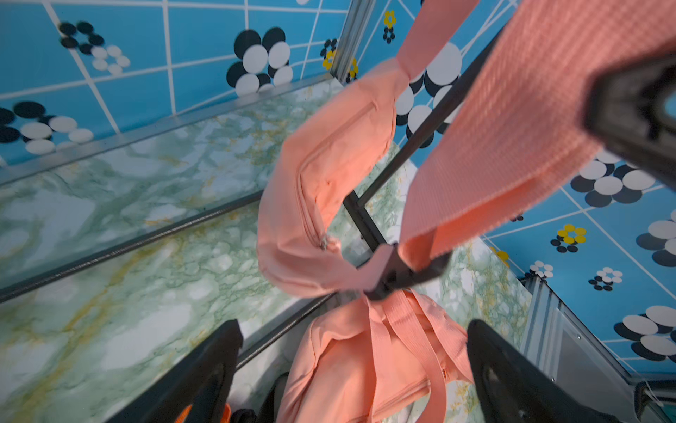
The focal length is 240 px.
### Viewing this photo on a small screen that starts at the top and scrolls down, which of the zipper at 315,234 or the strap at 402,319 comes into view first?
The zipper.

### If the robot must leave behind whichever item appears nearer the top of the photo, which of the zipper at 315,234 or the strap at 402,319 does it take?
The strap.

